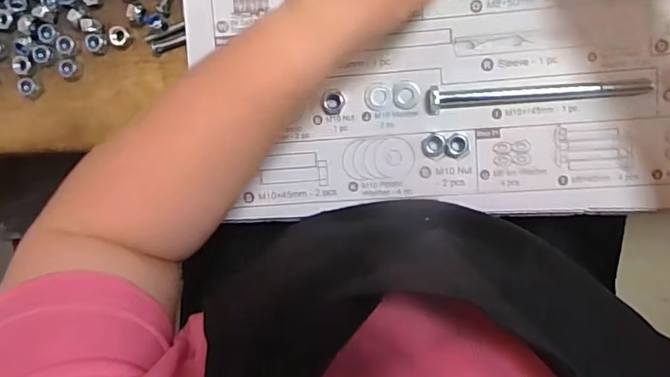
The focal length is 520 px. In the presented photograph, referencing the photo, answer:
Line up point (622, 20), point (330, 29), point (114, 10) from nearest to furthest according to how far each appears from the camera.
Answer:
point (330, 29)
point (622, 20)
point (114, 10)

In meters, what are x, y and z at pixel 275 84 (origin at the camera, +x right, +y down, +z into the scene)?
(-0.033, -0.057, 0.290)

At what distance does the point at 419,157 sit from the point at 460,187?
0.122 feet

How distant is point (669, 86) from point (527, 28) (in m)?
0.104

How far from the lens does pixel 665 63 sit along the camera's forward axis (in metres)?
0.349

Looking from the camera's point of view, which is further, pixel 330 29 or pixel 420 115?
pixel 420 115

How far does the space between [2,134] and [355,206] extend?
31.1cm

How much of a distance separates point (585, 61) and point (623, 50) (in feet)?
0.087

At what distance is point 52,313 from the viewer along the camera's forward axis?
238 mm

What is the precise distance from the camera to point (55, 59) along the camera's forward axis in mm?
433

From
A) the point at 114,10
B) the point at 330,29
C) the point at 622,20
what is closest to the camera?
the point at 330,29

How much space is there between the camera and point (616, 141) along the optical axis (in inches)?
14.21

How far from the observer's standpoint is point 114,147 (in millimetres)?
295

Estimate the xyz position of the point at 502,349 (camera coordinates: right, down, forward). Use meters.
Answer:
(0.076, 0.073, 0.236)

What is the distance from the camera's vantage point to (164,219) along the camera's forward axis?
0.958ft

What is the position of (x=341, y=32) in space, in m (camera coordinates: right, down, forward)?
(0.004, -0.087, 0.288)

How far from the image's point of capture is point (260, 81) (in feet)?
0.951

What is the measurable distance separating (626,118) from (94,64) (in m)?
0.411

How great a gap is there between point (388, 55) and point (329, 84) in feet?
0.157

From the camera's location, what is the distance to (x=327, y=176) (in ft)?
1.290

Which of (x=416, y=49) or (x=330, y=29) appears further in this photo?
(x=416, y=49)

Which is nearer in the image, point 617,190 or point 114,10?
point 617,190

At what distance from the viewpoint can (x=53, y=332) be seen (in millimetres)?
231
